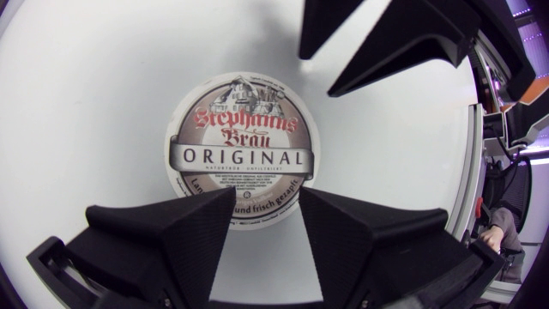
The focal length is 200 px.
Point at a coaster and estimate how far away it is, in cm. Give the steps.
Pixel: (240, 150)
Edge pixels: (177, 105), (304, 185)
Span in the image = sqrt((304 - 177)**2 + (185 - 105)**2) = 150 px
Physical span ~ 9.6 cm
Distance from the camera = focal length * physical span / span in the image = 200 * 9.6 / 150 = 12.8 cm
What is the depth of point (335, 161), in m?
0.134
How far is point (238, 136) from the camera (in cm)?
11.8
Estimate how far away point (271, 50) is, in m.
0.129
